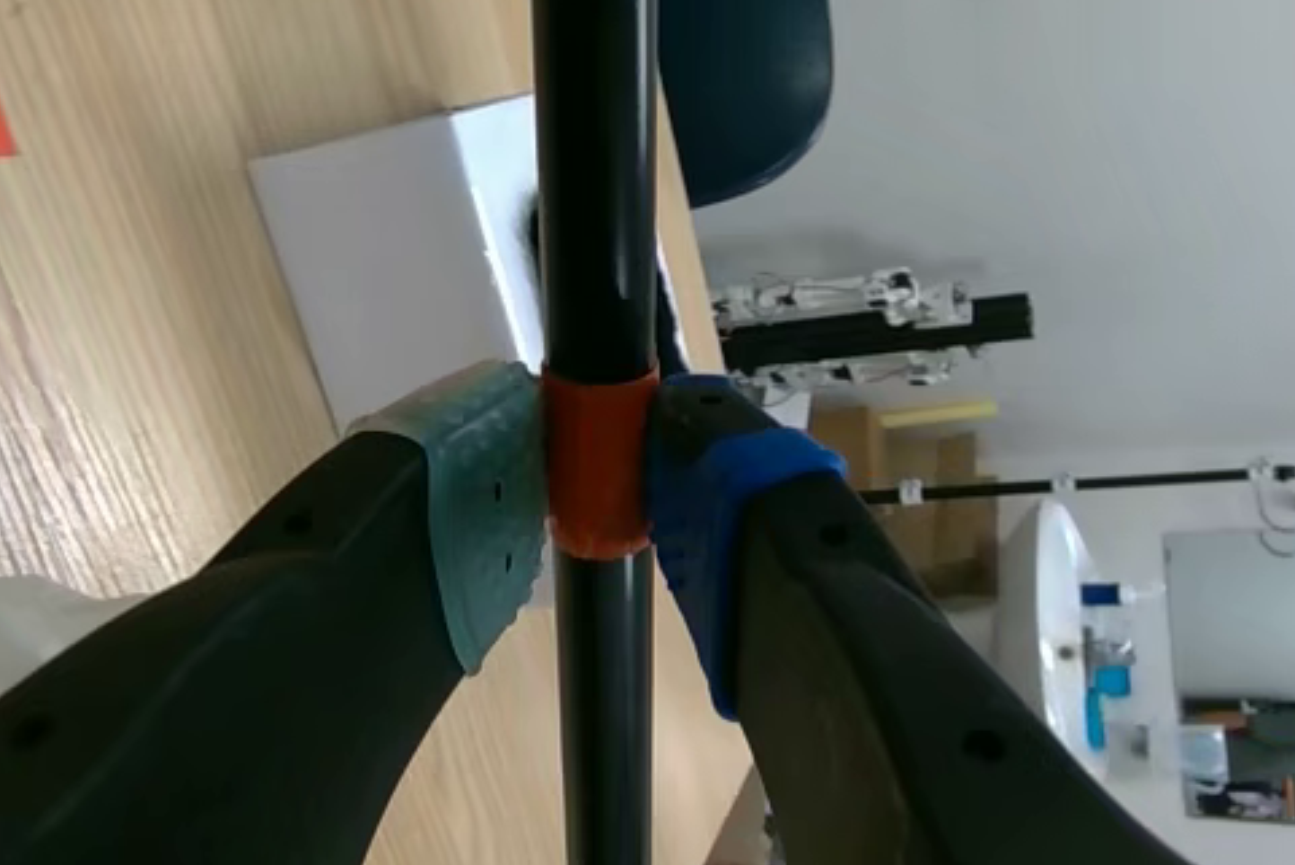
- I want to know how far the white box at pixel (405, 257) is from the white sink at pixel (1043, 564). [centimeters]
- 211.4 centimeters
